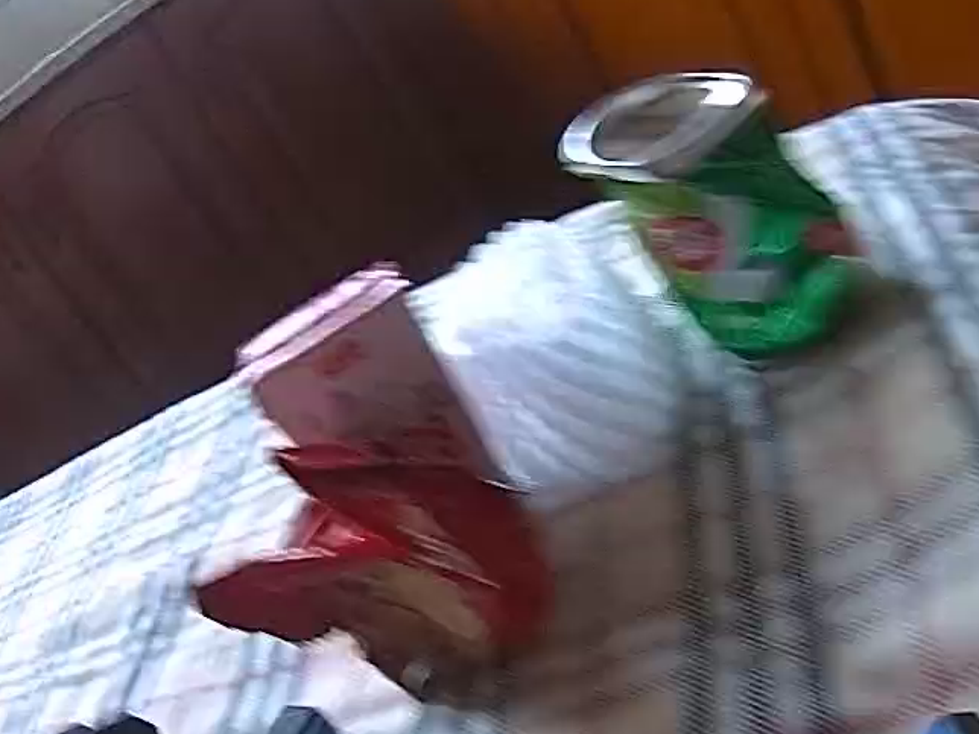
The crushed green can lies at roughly 256 millimeters from the camera.
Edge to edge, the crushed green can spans 87 millimeters.
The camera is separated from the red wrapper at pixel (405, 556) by 198 millimeters.
